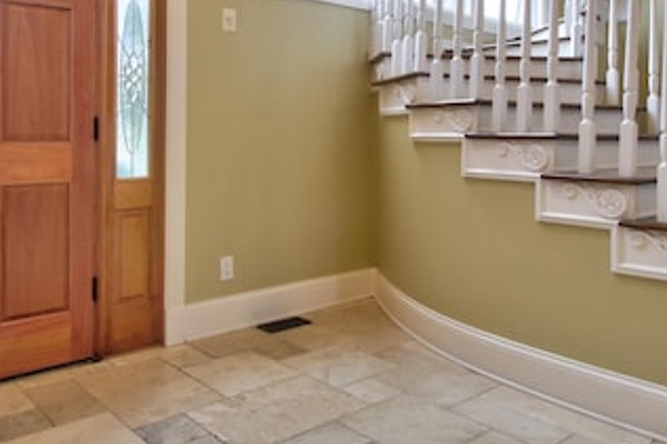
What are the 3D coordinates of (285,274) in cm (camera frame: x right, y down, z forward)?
(-28, 28, 358)

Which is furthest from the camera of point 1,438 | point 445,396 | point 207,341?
point 207,341

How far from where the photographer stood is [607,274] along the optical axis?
7.97ft

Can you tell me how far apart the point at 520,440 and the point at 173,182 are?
1.84 m

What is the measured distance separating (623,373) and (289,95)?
2.06 metres

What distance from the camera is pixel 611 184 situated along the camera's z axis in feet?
7.70

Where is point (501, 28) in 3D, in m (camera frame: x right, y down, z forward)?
(0.76, -0.88, 2.74)

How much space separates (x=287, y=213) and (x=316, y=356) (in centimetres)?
86

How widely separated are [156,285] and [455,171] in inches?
61.0

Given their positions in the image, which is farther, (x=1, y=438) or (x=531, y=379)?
(x=531, y=379)

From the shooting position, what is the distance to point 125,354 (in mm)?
2985

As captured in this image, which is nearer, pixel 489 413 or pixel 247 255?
pixel 489 413

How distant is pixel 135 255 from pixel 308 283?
1090mm

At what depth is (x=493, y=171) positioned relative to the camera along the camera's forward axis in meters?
2.74

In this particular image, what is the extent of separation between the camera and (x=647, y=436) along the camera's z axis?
236 centimetres

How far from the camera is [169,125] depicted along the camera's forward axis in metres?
2.93

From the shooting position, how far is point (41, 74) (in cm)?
256

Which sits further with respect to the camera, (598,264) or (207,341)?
(207,341)

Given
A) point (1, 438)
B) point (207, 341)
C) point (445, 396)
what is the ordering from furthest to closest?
1. point (207, 341)
2. point (445, 396)
3. point (1, 438)

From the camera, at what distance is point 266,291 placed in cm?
349

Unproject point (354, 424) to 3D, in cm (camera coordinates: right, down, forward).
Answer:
(7, 72, 240)

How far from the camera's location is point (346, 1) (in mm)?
3607

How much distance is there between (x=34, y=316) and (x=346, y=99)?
2.07 meters
